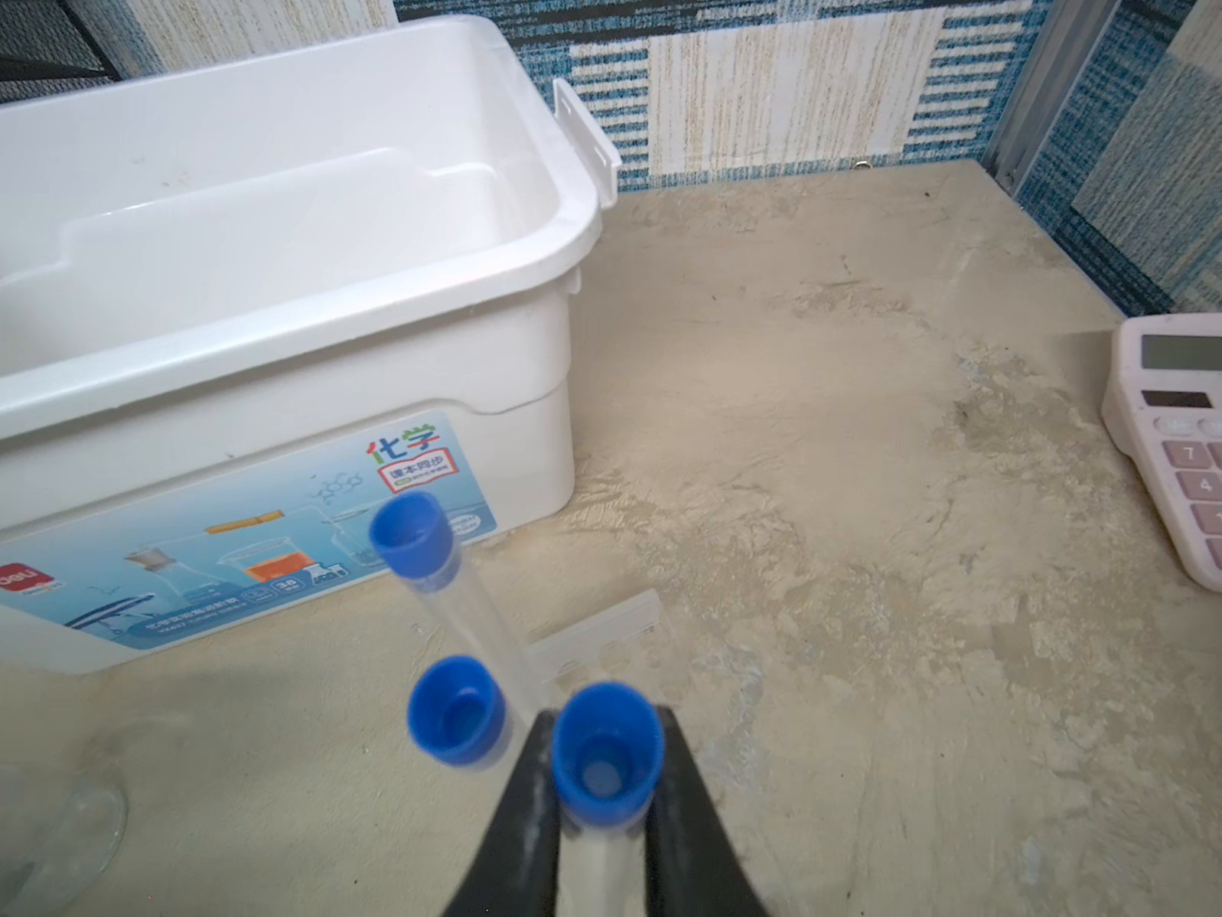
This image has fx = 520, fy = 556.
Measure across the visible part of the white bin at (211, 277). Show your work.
Actual span ≈ 26.1 cm
Opposite edges: (183, 73), (290, 603)
Apparent span = sqrt((290 - 183)^2 + (603 - 73)^2) = 541 px
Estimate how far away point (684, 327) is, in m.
0.385
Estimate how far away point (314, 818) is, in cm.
22.3
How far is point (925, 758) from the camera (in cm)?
22.0
